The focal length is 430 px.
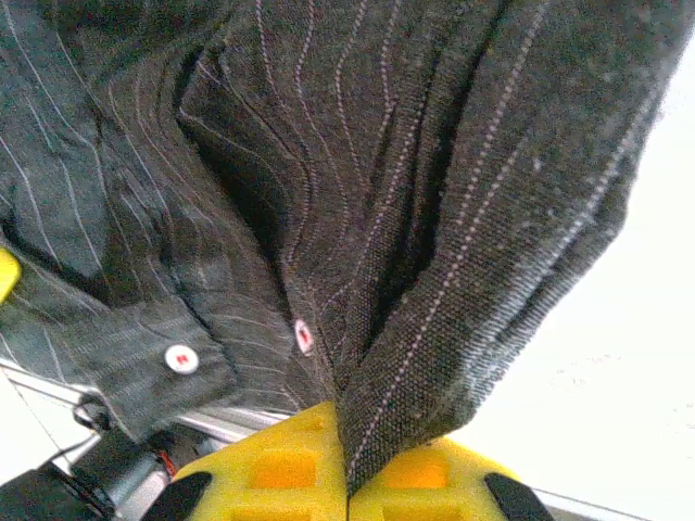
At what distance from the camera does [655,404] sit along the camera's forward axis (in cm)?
16.5

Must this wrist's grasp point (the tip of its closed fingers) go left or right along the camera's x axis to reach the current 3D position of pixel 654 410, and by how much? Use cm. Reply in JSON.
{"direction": "right", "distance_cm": 12.0}

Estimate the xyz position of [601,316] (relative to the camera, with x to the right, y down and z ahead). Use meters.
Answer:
(0.095, 0.020, 0.159)

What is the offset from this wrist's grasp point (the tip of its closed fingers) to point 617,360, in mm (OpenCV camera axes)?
(104, 2, 71)

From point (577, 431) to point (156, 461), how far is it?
0.392 metres

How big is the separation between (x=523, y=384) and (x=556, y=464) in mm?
48

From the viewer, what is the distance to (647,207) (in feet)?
0.442

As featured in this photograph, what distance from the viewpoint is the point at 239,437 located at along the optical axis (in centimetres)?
34.9

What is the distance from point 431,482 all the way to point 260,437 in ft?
0.098

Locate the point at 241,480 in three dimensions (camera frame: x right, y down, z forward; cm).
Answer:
(-1.5, 3.2, 6.2)

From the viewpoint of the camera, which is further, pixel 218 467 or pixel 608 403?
pixel 608 403

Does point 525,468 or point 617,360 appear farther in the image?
point 525,468

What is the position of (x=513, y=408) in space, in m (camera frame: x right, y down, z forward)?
(0.078, 0.068, 0.199)

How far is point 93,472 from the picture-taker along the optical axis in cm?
38.2

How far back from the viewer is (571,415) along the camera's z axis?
7.31 inches

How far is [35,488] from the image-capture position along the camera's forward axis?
13.78 inches

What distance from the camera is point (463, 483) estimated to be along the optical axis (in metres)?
0.060

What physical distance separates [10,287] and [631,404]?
23.5cm

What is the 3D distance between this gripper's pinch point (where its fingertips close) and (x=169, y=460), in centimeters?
42.1

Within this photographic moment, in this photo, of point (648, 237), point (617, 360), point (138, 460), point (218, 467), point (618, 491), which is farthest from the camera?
point (138, 460)

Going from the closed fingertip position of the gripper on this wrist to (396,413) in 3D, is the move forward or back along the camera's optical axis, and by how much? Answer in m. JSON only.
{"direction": "back", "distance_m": 0.028}

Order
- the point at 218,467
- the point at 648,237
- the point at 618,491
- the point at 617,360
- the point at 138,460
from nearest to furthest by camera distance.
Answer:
the point at 218,467 → the point at 648,237 → the point at 617,360 → the point at 618,491 → the point at 138,460

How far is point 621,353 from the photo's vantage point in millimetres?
162

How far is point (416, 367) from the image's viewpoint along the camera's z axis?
0.064 meters

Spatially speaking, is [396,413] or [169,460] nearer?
[396,413]

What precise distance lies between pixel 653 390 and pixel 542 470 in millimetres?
73
